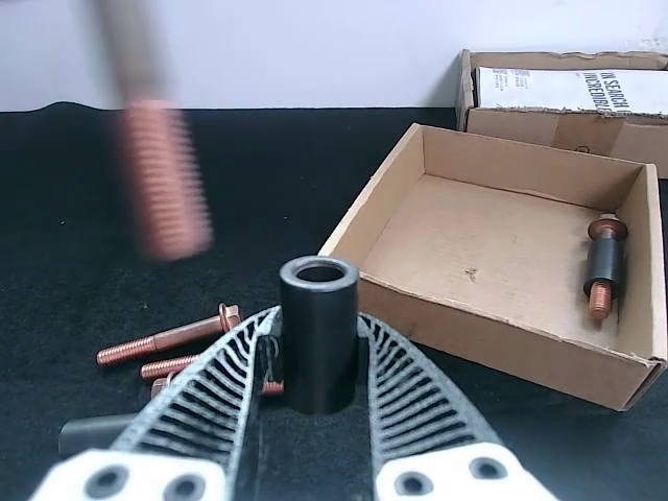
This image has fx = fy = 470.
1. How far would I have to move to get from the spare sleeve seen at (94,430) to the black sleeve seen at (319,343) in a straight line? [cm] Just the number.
14.9
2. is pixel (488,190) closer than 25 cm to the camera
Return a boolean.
False
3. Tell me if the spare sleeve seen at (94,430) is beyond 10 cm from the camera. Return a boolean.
True
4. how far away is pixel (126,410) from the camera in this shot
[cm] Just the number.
23.7
